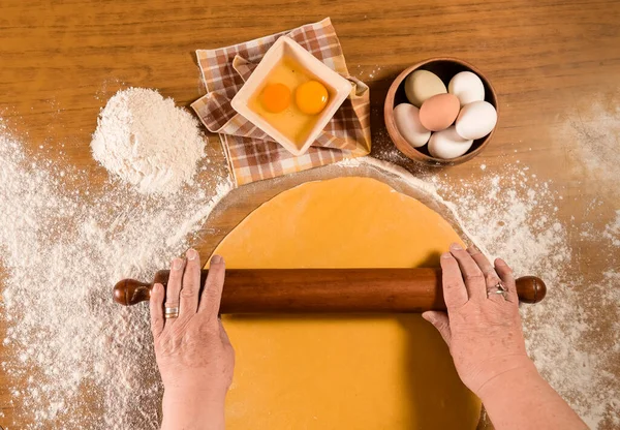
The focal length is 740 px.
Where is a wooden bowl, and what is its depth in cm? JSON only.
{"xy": [445, 75], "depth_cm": 91.3}
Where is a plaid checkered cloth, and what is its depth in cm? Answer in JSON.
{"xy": [255, 142], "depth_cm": 91.8}
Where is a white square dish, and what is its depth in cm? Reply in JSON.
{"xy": [312, 71], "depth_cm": 88.0}
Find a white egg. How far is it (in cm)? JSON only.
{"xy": [410, 125], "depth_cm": 86.8}
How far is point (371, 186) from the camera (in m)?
0.91
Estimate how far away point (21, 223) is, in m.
0.91
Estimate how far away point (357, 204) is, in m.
0.91
